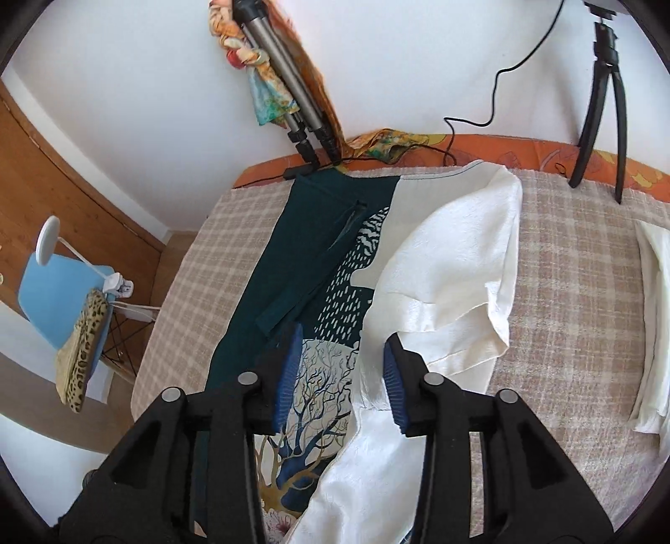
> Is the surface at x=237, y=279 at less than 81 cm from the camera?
Yes
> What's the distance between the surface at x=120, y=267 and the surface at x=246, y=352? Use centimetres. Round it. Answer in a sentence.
The 3D distance between the surface at x=120, y=267 and the surface at x=246, y=352 comes to 149 cm.
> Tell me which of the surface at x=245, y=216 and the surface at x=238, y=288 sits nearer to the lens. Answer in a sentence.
In the depth comparison of the surface at x=245, y=216 and the surface at x=238, y=288, the closer one is the surface at x=238, y=288.
